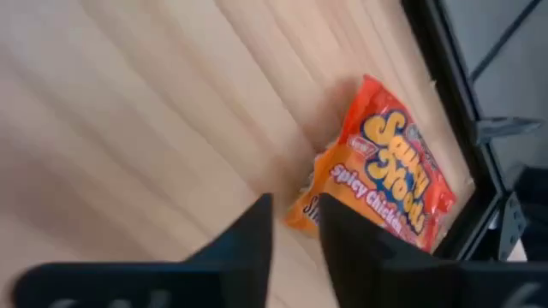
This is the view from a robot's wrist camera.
(1) Are my fingertips within 200 mm of the orange-red packet? Answer yes or no.
Solution: Yes.
